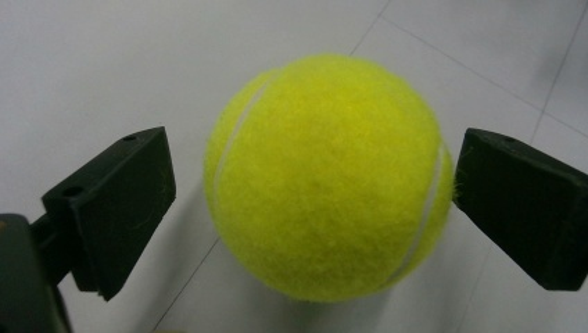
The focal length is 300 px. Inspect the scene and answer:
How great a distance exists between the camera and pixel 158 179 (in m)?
0.081

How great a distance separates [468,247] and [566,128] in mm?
83

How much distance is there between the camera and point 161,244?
0.345 ft

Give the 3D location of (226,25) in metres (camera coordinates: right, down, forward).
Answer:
(-0.030, -0.065, 0.139)

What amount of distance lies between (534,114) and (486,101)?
25 millimetres

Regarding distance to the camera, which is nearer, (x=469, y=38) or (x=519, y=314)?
(x=519, y=314)

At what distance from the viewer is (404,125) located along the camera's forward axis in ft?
0.199

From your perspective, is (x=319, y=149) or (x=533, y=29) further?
(x=533, y=29)

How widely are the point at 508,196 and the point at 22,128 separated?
0.529 feet

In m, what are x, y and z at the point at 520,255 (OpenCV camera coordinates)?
(0.053, 0.021, 0.070)

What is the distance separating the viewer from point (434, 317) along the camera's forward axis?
108 mm

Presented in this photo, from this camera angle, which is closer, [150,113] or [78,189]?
[78,189]

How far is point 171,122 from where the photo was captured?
12.0 cm

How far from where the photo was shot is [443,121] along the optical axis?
0.136 m

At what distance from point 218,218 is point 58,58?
0.374 feet

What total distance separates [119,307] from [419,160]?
10.2 cm

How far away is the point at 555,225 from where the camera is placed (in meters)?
0.061

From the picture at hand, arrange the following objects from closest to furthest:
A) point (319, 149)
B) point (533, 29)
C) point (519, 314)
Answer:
point (319, 149) → point (519, 314) → point (533, 29)

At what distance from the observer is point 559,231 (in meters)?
0.061

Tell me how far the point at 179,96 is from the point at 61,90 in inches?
1.81

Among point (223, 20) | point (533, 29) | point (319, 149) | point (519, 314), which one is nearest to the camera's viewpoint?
point (319, 149)

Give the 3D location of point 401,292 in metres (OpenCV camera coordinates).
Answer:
(0.040, 0.046, 0.110)

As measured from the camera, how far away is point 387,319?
10.6 centimetres
